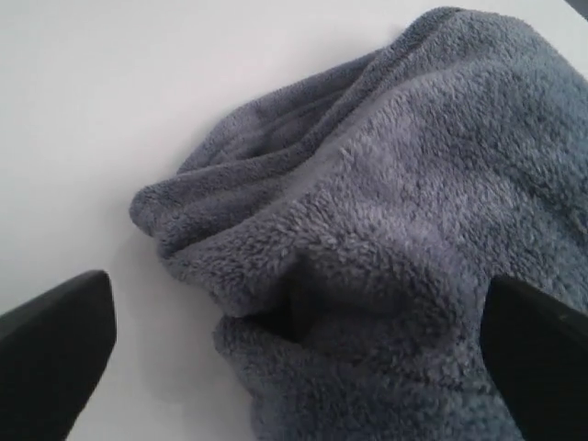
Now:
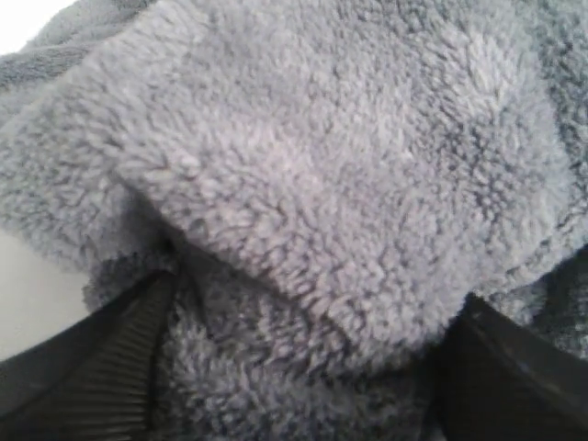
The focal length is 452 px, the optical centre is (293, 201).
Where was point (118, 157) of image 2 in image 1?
[295, 237]
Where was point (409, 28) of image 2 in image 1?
[466, 166]
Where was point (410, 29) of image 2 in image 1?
[466, 168]
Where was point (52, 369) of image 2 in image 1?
on the gripper
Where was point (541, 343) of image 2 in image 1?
on the gripper
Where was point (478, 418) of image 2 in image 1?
on the gripper
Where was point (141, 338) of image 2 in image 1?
on the gripper
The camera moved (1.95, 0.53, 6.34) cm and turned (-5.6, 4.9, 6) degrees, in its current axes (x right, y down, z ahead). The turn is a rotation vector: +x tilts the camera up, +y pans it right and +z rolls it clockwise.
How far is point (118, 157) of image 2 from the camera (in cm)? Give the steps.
Same point in image 1: (295, 237)
Lens distortion: small
With the camera's turn undone = (295, 237) rotated by (5.6, -4.9, -6) degrees = (258, 194)
Disparity in x = 258 − 118 = 140 px
Pixels from centre = 258 − 293 = -35 px
Depth = (focal length × move right − pixels from centre × move ahead) / disparity = (452 × 1.95 − (-35) × 6.34) / 140 = (881.4 − (-221.9)) / 140 = 1103.3 / 140 = 7.9 cm
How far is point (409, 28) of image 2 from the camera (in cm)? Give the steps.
Same point in image 1: (466, 166)
Lens distortion: small
With the camera's turn undone = (466, 166) rotated by (5.6, -4.9, -6) degrees = (418, 107)
Disparity in y = 107 − 28 = 79 px
Pixels from centre = 107 − 201 = -94 px
Depth = (focal length × move down − pixels from centre × move ahead) / disparity = (452 × 0.53 − (-94) × 6.34) / 79 = (239.56 − (-595.96)) / 79 = 835.52 / 79 = 10.6 cm
